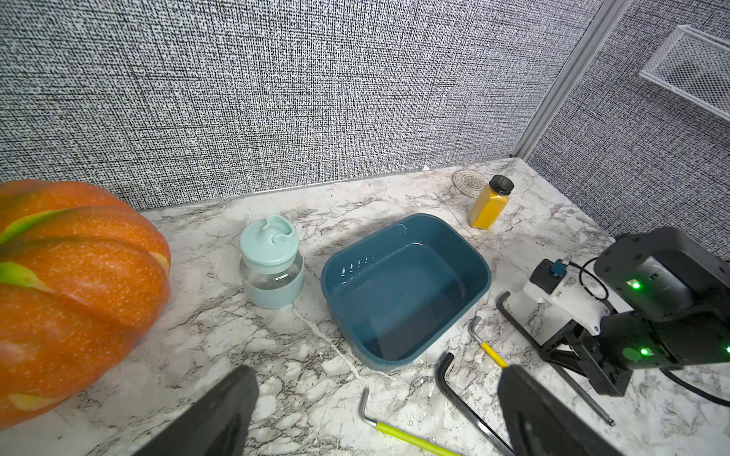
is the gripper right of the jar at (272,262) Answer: Yes.
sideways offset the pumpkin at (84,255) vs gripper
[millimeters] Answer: Just about 249 mm left.
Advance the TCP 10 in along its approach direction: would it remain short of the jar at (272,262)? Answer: No.
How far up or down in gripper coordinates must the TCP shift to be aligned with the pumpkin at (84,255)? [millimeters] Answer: Move 29 mm down.
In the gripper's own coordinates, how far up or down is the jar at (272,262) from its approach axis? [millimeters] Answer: The gripper should go 70 mm down.
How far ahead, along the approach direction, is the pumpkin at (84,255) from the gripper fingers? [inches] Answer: 5.0 in more.
